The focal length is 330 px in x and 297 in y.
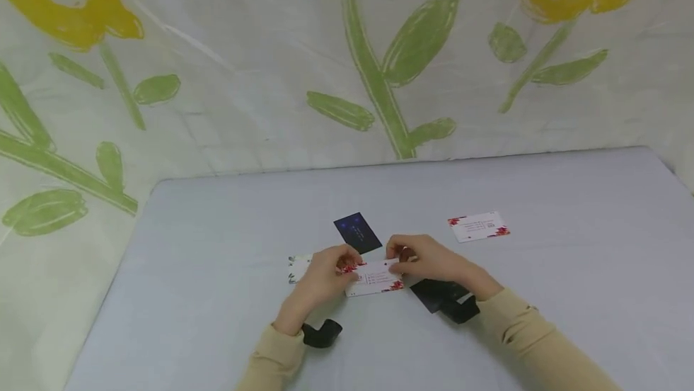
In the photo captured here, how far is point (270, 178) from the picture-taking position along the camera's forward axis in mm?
686

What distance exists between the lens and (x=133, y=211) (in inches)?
24.60

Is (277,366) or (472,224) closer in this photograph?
(277,366)

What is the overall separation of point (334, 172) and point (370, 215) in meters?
0.15

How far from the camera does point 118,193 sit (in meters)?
0.60

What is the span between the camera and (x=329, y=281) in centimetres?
44.2

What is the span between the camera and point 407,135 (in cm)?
60.9

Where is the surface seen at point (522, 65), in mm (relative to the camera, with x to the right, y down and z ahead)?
(246, -201, 492)

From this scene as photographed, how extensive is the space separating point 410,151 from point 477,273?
0.997ft

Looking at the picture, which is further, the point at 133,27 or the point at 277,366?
the point at 133,27

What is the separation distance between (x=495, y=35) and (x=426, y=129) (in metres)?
0.18

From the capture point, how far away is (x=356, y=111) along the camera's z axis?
55.4 centimetres

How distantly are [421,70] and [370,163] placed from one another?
9.56 inches

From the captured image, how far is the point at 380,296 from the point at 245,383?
0.748ft

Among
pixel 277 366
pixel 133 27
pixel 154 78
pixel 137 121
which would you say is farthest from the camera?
pixel 137 121

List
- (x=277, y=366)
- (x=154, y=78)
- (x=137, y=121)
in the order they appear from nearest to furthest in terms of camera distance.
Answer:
(x=277, y=366) → (x=154, y=78) → (x=137, y=121)

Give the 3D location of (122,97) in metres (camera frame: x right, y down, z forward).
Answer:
(-0.350, -0.168, 0.521)

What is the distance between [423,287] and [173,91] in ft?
1.67

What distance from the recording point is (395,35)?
44.3cm

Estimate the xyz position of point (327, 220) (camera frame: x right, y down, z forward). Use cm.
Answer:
(-3.5, 5.2, 61.0)

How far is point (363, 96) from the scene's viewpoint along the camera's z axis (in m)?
0.54

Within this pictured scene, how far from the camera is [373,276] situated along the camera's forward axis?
0.51 metres
